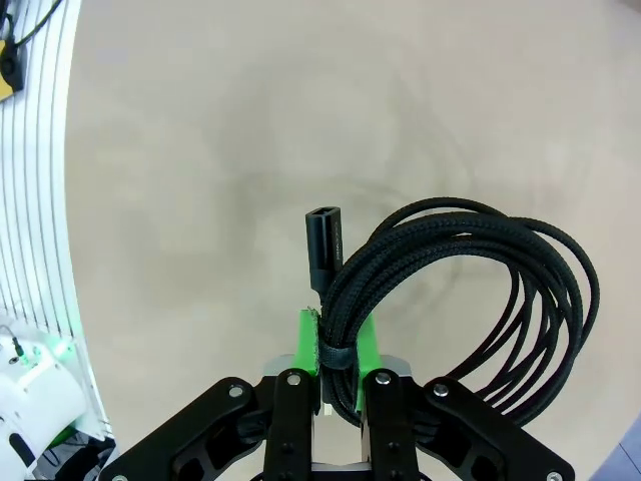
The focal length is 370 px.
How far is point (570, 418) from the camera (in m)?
0.26
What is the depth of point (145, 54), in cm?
19.1
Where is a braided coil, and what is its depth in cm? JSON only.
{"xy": [481, 272], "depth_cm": 22.1}
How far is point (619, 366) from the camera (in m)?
0.24
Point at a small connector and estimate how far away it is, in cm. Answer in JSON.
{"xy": [323, 242], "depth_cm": 13.7}
